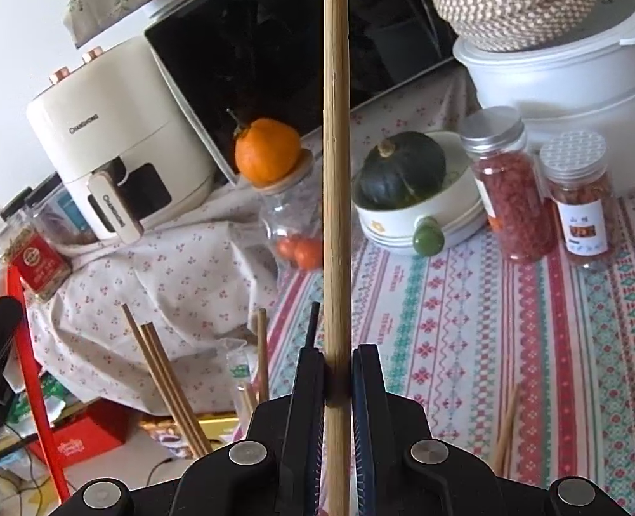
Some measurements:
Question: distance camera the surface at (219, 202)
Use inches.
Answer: 27.8 in

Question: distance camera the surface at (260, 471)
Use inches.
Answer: 3.0 in

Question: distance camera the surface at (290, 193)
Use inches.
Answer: 22.2 in

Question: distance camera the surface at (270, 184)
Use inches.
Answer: 21.7 in

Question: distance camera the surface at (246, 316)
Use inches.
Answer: 30.4 in

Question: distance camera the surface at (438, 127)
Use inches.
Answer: 26.6 in

